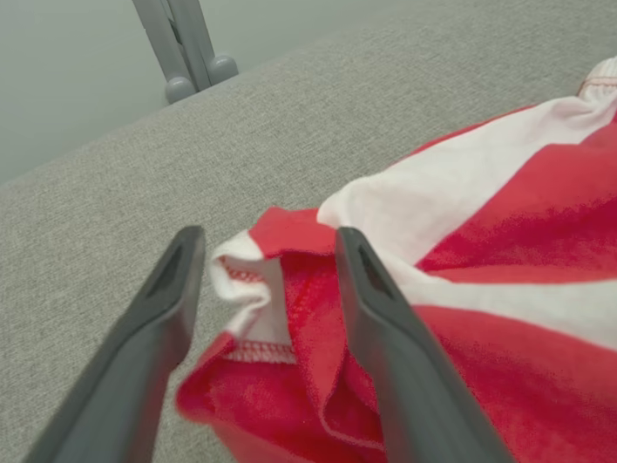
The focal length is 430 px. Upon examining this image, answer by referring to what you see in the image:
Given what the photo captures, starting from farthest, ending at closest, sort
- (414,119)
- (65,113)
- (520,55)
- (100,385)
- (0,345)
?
(65,113)
(520,55)
(414,119)
(0,345)
(100,385)

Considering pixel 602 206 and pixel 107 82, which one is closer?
pixel 602 206

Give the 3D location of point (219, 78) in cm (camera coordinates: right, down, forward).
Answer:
(-12.3, -21.4, 57.5)

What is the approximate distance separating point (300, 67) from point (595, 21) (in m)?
0.18

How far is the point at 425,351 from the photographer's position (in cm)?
7.6

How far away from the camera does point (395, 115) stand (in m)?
0.23

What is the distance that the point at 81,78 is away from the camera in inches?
18.64

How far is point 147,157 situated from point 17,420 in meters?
0.15

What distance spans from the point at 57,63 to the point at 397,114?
0.42 m

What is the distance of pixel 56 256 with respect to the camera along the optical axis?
19.6cm

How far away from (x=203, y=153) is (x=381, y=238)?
136 millimetres

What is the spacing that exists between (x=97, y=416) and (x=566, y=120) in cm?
18.7

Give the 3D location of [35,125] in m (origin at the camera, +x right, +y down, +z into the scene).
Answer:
(-0.331, -0.129, 0.475)

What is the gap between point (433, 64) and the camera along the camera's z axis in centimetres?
25.4

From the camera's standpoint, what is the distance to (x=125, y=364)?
0.07 metres

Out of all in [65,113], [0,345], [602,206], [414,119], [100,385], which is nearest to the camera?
[100,385]

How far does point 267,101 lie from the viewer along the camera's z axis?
0.26 m

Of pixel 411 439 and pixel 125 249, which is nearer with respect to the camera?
pixel 411 439

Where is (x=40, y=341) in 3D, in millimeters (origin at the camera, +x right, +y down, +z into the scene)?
(-112, 46, 166)

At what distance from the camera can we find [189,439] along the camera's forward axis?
13.7 centimetres

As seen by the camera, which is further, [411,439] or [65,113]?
[65,113]

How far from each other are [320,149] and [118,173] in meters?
0.12

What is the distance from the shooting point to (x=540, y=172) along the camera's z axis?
14.4cm
